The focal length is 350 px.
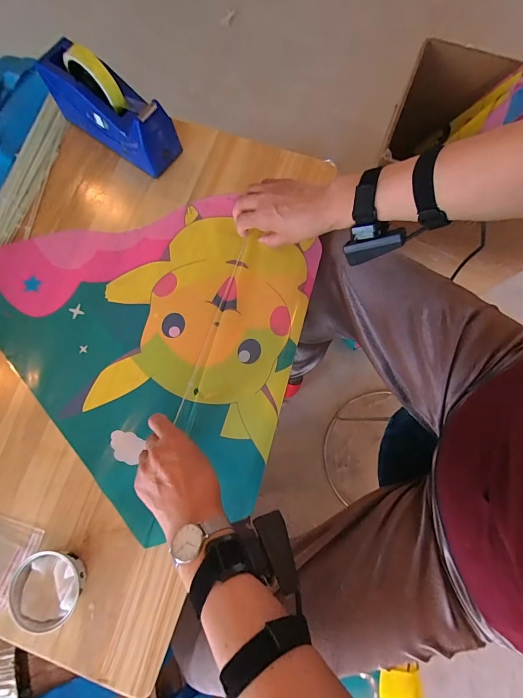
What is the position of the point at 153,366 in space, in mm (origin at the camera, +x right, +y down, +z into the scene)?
(-155, 24, 505)

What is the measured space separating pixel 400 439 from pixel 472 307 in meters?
0.230

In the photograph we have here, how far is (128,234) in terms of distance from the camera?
0.555 m

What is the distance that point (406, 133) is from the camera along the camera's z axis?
3.220 feet

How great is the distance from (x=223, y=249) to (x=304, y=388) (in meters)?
0.612

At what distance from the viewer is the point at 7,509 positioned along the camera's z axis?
1.534ft

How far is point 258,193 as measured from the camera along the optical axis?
486mm

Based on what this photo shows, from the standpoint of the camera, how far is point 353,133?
4.958ft

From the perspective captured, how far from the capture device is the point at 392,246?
1.355 ft

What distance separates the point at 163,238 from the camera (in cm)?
55.6

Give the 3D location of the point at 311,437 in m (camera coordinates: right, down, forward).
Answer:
(0.149, 0.262, 1.046)

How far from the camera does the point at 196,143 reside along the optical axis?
58.2 centimetres

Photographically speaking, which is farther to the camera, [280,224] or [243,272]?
[243,272]

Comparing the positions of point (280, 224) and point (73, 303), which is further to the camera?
point (73, 303)

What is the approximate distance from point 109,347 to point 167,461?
0.757 ft

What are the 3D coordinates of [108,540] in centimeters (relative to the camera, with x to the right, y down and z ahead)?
(-19.8, 24.8, 45.5)

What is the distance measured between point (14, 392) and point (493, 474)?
1.971 feet

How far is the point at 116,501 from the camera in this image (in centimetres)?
46.5

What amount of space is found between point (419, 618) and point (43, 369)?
0.582 meters

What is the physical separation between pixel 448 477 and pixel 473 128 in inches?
29.10

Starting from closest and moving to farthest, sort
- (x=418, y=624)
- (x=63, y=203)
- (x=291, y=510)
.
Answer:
(x=418, y=624), (x=63, y=203), (x=291, y=510)

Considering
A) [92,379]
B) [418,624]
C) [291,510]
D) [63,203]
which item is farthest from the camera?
[291,510]
